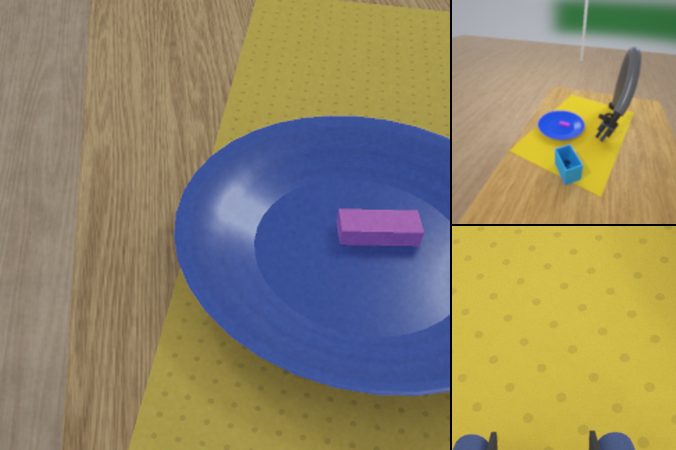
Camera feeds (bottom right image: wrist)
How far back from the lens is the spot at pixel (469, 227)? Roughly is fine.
It's 17 centimeters away.

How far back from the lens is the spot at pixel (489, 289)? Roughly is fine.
It's 15 centimeters away.

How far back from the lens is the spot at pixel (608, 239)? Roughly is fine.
It's 16 centimeters away.

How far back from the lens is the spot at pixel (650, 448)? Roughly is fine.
It's 11 centimeters away.

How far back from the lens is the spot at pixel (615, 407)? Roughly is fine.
It's 12 centimeters away.

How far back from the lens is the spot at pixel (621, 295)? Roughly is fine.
It's 14 centimeters away.

